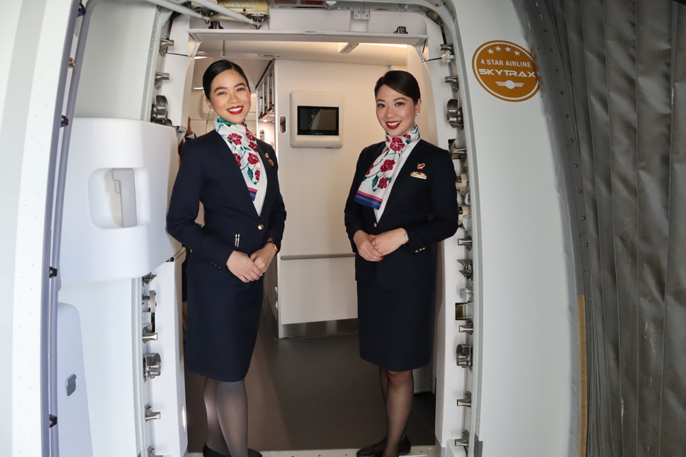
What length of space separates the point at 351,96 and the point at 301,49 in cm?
64

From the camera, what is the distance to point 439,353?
88.3 inches

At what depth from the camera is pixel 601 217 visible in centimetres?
167

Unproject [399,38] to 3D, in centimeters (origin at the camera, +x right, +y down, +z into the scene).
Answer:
(27, -91, 220)

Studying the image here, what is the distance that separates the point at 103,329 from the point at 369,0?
181 centimetres

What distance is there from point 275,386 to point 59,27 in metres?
2.49

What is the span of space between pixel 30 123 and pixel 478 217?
5.28 feet

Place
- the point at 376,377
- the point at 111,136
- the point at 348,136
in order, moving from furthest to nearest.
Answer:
the point at 348,136 > the point at 376,377 > the point at 111,136

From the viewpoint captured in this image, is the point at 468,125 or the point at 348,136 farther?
the point at 348,136

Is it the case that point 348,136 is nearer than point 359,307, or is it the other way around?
point 359,307

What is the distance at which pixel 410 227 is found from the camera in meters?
2.03

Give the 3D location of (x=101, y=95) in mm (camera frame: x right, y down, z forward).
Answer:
(-982, -541, 1873)

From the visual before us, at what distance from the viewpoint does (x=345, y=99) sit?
3971 mm

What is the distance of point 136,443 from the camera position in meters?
1.96

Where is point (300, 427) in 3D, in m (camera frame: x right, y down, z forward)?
(-0.24, 1.13, 2.60)

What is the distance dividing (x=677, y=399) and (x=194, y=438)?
2205 millimetres

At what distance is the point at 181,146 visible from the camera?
226cm

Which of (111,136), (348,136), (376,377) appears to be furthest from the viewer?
(348,136)

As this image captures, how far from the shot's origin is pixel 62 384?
147 centimetres

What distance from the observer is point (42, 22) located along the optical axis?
1329mm

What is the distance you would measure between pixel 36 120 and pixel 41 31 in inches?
10.7

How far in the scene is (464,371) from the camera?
2.17m
